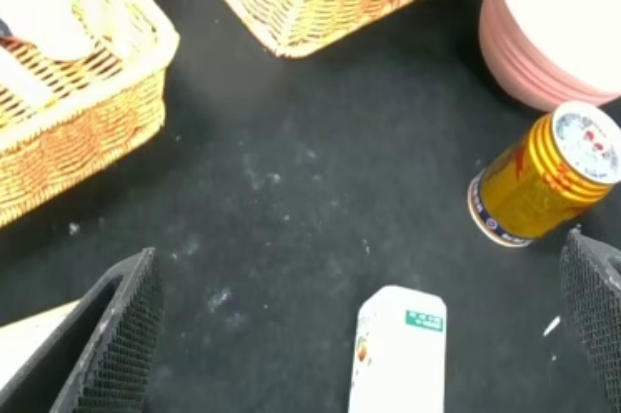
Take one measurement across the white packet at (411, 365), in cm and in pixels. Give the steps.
True span ≈ 5.1 cm
Edges: (354, 362), (445, 367)
Span in the image = √((445 - 354)² + (367 - 362)²) = 91 px
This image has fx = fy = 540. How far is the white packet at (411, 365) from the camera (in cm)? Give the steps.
Distance from the camera = focal length × true span / span in the image = 540 × 5.1 / 91 = 30.3 cm
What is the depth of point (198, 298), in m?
0.308
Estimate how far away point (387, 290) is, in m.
0.307
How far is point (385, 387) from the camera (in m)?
0.282
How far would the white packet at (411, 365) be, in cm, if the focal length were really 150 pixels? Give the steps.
Distance from the camera = focal length × true span / span in the image = 150 × 5.1 / 91 = 8.4 cm
